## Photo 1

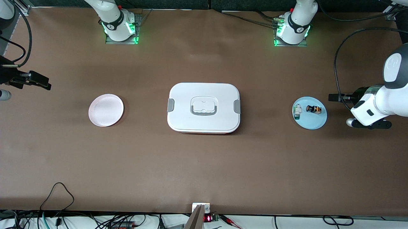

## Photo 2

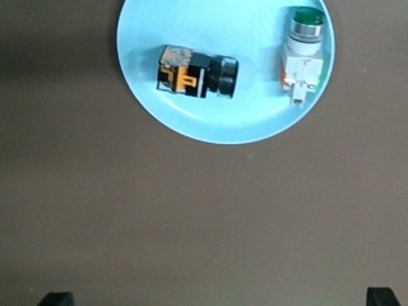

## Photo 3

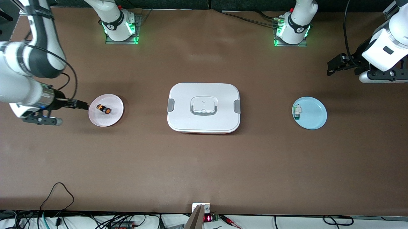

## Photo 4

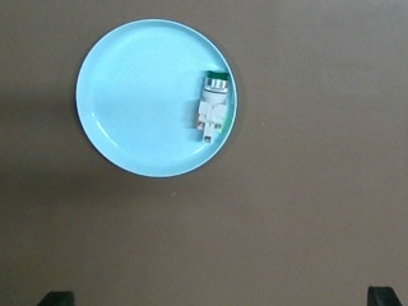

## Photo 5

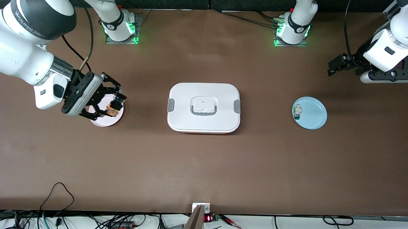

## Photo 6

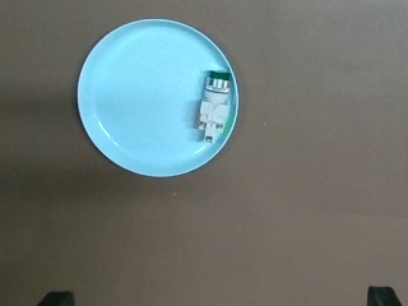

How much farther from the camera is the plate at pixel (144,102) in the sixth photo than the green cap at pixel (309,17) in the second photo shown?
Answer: 183 mm.
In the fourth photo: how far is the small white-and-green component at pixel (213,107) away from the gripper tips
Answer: 397 mm.
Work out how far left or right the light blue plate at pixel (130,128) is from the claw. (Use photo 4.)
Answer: Left: 139 mm.
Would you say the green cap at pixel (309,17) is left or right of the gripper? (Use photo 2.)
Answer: Right.
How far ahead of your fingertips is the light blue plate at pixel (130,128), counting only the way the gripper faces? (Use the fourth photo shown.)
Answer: 428 mm.
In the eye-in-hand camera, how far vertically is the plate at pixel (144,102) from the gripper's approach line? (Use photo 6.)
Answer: Up: 38 mm.
